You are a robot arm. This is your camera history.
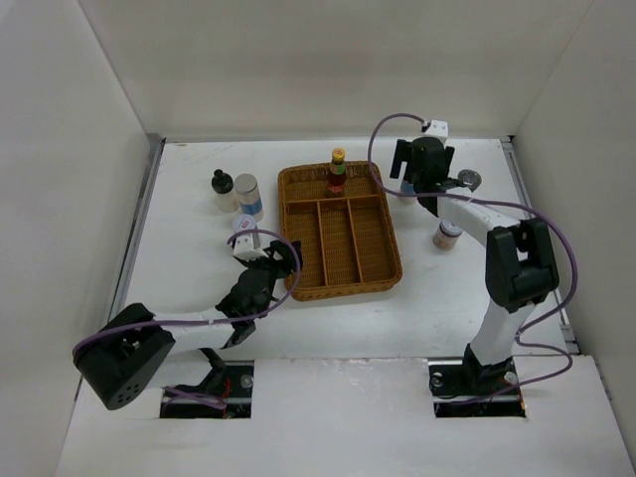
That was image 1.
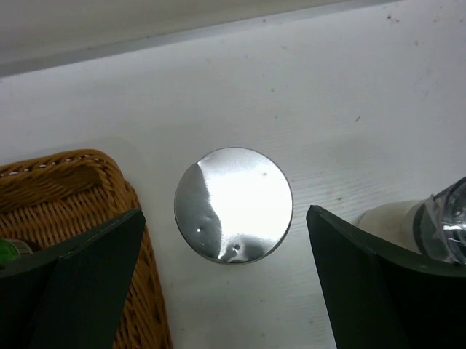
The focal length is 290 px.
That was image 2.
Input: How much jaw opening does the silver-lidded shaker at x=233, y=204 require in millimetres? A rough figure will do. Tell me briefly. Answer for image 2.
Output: Roughly 56 millimeters.
